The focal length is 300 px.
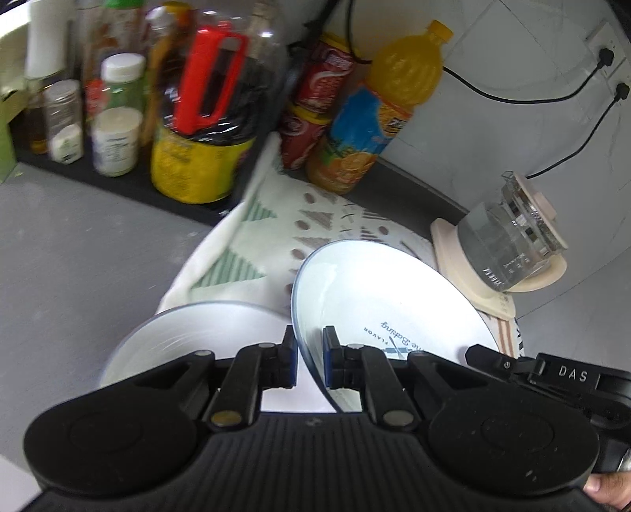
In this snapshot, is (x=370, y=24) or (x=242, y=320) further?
(x=370, y=24)

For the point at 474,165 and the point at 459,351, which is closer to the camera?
the point at 459,351

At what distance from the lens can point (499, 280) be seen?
0.383 m

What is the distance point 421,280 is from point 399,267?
2.1 cm

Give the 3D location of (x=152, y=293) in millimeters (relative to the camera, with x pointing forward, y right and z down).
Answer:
(234, -143, 28)

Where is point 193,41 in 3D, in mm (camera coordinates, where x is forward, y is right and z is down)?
(152, -84, -157)

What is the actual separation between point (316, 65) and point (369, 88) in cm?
6.7

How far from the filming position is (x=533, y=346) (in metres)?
0.855

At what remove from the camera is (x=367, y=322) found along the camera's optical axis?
0.188 meters

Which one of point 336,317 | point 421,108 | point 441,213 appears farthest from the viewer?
point 441,213

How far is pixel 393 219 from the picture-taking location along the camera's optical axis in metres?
0.444

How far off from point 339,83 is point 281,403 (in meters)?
0.347

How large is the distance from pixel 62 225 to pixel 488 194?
66.6cm

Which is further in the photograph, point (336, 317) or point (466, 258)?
point (466, 258)

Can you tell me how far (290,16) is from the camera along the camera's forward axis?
259 millimetres

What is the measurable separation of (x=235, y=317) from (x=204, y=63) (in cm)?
20.0

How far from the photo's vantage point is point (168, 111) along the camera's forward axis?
7.99 inches

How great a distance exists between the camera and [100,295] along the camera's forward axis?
20.9 cm

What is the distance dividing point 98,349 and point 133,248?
0.337 feet

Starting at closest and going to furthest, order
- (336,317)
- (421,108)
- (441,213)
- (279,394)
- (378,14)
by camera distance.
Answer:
(336,317)
(279,394)
(378,14)
(421,108)
(441,213)

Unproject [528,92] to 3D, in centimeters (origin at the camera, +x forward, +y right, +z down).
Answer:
(30.3, 33.6, -26.5)

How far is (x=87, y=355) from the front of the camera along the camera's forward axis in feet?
0.588

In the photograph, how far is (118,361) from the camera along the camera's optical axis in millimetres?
164
